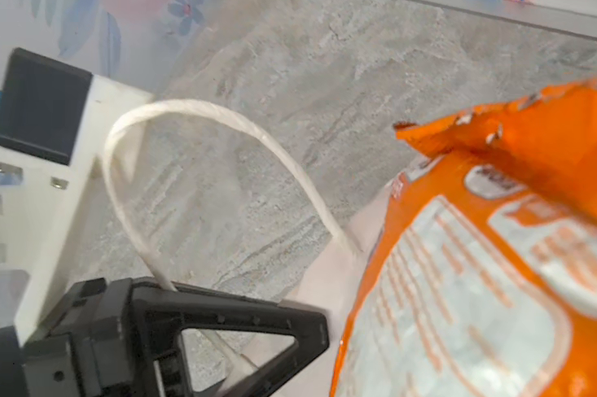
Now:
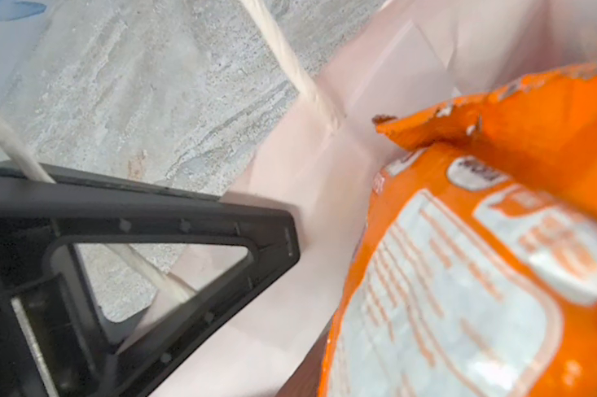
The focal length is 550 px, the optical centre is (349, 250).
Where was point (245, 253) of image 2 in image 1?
[293, 340]
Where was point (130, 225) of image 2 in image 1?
[224, 319]
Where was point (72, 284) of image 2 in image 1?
[183, 358]
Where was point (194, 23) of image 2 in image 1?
[239, 168]
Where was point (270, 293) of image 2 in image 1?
[309, 371]
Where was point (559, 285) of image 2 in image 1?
moved
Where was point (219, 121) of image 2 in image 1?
[256, 248]
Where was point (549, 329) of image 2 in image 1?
moved
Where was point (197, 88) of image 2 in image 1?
[239, 221]
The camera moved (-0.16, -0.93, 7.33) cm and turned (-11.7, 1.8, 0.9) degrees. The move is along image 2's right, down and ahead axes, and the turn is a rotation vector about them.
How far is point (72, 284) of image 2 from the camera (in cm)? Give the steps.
Same point in image 1: (183, 358)
Lens distortion: small, but non-square pixels can throw off triangulation
Depth ≈ 14.0 cm
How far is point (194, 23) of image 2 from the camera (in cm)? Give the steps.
Same point in image 1: (239, 168)
Lens distortion: small, but non-square pixels can throw off triangulation
Depth ≈ 50.8 cm
